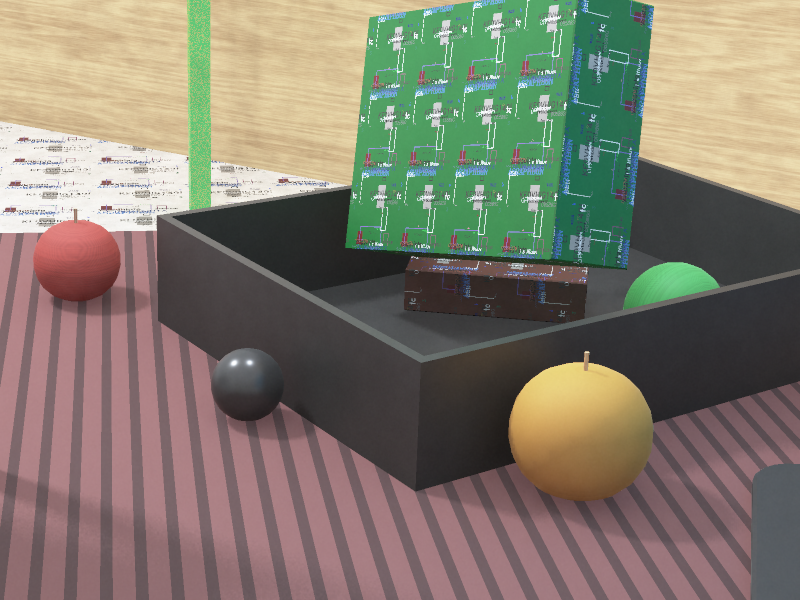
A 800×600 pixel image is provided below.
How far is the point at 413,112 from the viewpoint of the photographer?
41.79 inches

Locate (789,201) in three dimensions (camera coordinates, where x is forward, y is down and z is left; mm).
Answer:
(3887, -235, -931)

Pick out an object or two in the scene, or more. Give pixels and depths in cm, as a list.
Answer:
- ball (247, 384): 93.1 cm

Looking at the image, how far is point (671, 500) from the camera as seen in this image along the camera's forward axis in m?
0.878

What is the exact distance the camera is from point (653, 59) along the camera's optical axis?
394.7 centimetres

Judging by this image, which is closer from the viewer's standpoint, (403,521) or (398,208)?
(403,521)

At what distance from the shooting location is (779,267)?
116.2cm

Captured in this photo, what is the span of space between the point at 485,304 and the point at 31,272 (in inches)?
13.23

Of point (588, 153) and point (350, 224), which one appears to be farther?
point (350, 224)

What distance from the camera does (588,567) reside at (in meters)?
0.806

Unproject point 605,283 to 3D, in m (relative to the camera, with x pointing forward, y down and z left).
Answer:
(1.203, -0.012, -0.152)

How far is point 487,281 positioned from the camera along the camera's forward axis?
1.118 metres

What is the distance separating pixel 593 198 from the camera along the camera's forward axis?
95.4 centimetres

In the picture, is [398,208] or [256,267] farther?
[398,208]

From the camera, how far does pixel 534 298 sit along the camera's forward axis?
43.99 inches

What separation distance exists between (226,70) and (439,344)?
3574 mm

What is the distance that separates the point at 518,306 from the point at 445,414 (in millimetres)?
261

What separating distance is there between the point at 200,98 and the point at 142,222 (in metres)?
0.349
